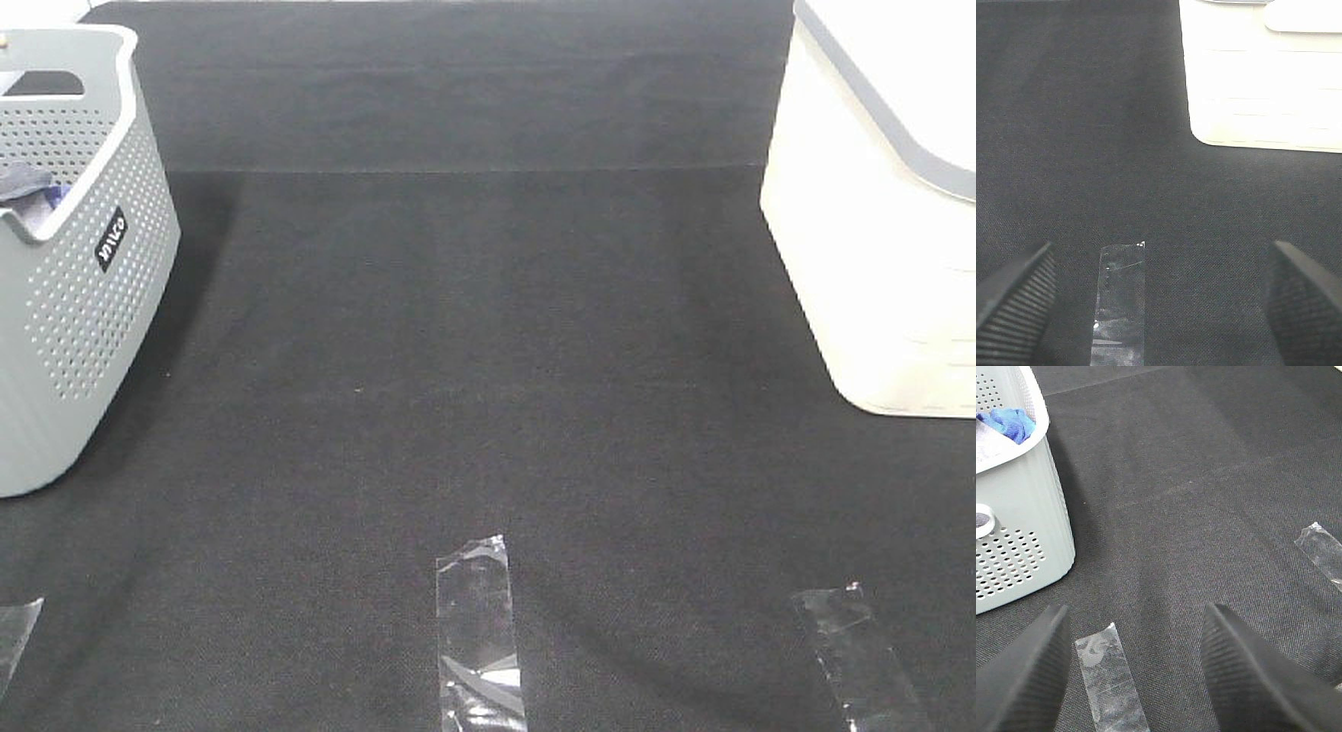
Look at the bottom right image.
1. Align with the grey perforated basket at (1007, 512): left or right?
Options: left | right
left
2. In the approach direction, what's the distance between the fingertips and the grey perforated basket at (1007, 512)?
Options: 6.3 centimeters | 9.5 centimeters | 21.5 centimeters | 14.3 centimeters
21.5 centimeters
